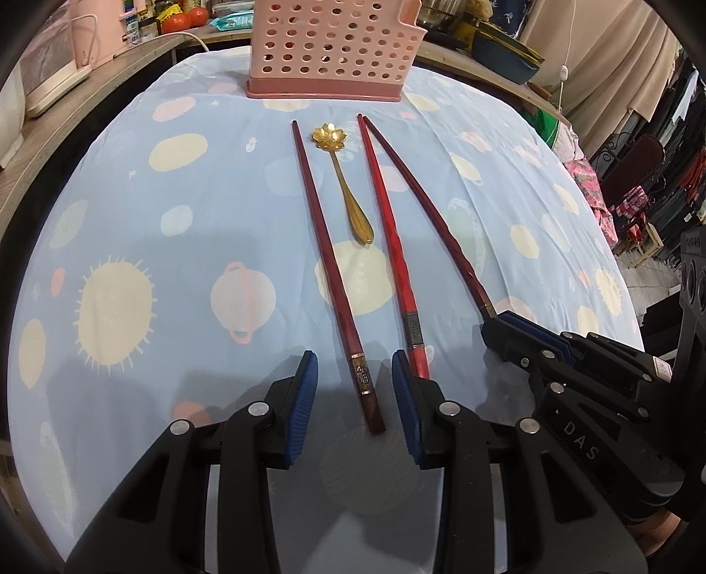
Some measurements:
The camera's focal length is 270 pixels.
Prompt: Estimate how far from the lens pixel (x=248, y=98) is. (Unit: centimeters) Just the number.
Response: 21.0

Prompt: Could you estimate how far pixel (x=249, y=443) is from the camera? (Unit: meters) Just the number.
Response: 0.061

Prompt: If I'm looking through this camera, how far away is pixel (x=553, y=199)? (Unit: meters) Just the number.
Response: 0.254

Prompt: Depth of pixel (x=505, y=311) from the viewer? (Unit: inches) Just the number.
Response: 5.9

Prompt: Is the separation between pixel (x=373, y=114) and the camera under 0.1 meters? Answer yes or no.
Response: No

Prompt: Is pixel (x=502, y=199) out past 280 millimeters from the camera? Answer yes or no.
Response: No

